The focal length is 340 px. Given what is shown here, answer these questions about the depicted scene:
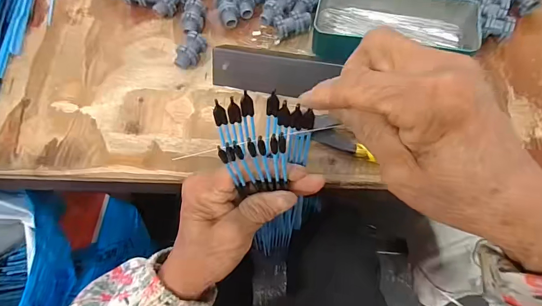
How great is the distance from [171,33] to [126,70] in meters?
0.064

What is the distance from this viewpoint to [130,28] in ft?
1.259

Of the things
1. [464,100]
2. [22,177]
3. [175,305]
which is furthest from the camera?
[22,177]

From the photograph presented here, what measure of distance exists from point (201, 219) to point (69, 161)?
16.9cm

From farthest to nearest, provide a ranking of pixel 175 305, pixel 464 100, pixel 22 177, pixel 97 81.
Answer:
1. pixel 97 81
2. pixel 22 177
3. pixel 175 305
4. pixel 464 100

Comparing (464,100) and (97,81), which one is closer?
(464,100)

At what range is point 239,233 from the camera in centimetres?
23.7

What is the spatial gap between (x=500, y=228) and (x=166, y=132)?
0.913 feet

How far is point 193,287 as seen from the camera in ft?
0.804

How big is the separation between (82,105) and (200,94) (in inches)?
4.82

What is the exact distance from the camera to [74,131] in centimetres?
33.5

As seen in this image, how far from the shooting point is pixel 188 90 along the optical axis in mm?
348

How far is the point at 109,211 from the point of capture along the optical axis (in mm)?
671

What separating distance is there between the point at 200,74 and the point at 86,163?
140mm

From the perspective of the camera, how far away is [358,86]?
15.9 centimetres

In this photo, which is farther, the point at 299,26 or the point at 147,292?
the point at 299,26

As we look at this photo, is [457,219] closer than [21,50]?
Yes

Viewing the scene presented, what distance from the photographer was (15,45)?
37.9 cm

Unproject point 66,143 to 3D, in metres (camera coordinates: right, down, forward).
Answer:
(-0.200, -0.009, 0.330)

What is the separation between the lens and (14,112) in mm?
346

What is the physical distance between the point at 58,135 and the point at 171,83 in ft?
0.396

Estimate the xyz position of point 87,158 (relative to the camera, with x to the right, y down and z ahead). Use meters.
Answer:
(-0.175, 0.005, 0.321)

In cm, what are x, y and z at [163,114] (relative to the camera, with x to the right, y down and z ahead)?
(-10.8, -3.8, 34.0)
